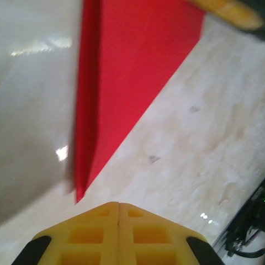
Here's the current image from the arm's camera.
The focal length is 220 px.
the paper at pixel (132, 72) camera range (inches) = 4.5
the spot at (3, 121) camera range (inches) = 3.1
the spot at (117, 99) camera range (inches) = 4.4
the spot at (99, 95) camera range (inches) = 4.1
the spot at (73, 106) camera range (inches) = 3.8
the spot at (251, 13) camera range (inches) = 3.7
